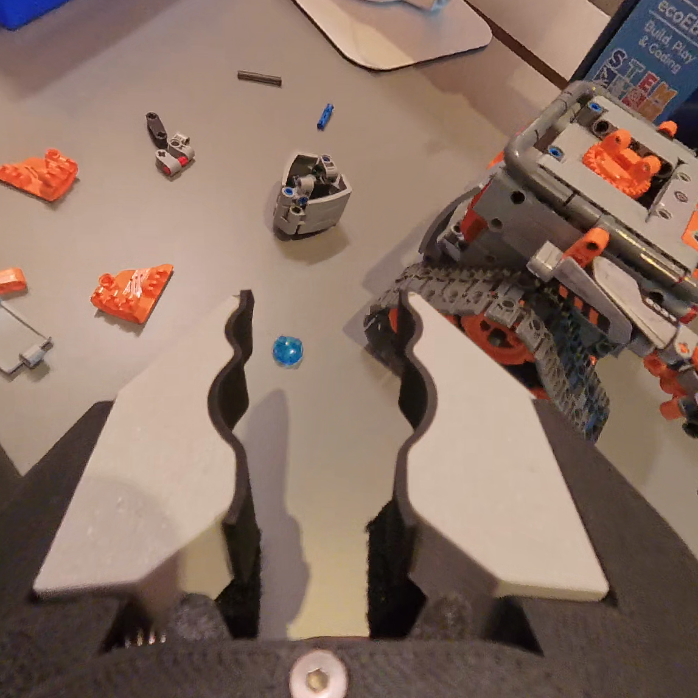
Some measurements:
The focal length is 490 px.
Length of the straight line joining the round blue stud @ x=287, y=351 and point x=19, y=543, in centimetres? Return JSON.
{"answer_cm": 18.8}
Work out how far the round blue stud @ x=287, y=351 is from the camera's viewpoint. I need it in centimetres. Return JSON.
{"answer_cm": 25.1}
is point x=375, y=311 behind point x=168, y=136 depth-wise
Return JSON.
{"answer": false}
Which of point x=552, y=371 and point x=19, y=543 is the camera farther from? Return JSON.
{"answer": "point x=552, y=371"}
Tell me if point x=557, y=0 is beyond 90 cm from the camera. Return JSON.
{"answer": false}
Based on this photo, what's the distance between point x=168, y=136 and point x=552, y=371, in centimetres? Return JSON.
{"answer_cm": 26.2}
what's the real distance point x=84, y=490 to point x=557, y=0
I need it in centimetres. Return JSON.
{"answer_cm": 65.4}
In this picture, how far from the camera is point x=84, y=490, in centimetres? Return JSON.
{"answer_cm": 7.2}
